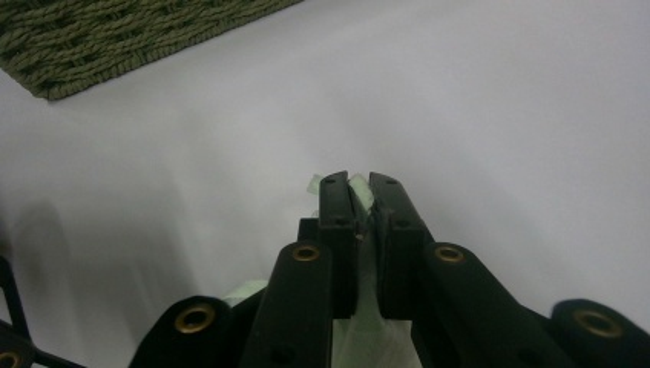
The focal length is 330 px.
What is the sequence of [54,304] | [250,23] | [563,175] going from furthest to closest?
[250,23]
[563,175]
[54,304]

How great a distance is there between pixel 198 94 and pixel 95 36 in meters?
0.063

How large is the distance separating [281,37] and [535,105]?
16.5 centimetres

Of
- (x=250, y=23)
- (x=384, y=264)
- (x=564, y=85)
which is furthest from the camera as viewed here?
(x=250, y=23)

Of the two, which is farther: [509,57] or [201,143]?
[509,57]

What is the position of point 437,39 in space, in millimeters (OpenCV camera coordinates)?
(75, -96, 220)

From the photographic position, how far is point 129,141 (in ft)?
0.629

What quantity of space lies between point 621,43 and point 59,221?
13.74 inches

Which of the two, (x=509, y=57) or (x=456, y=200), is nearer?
(x=456, y=200)

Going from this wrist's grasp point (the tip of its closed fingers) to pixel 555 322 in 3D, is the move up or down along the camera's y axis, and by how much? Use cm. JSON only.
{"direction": "down", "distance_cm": 1.7}

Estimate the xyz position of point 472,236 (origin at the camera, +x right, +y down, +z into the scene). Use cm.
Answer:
(7.2, 2.6, 16.1)

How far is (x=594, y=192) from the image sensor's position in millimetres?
169

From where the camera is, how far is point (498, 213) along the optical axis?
16.6 centimetres

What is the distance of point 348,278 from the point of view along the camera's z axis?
0.254 feet

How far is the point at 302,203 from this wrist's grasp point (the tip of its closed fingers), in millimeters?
62

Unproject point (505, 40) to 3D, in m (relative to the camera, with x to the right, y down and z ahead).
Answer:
(0.119, -0.094, 0.218)

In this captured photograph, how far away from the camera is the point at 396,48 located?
0.217m

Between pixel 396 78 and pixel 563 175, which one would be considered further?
pixel 396 78

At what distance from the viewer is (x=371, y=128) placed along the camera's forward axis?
190 mm

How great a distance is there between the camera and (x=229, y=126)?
0.636ft

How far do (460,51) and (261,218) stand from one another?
0.165 meters

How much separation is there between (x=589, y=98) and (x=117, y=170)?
27.5 centimetres

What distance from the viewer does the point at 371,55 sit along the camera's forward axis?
0.705 feet

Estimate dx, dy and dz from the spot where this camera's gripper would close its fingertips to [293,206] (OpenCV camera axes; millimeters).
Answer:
(-25, 5, 58)

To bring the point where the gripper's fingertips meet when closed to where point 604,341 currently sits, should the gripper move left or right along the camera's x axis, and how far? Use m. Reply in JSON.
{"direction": "right", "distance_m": 0.035}

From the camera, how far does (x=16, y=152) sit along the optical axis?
7.53 inches

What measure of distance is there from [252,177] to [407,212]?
0.115 meters
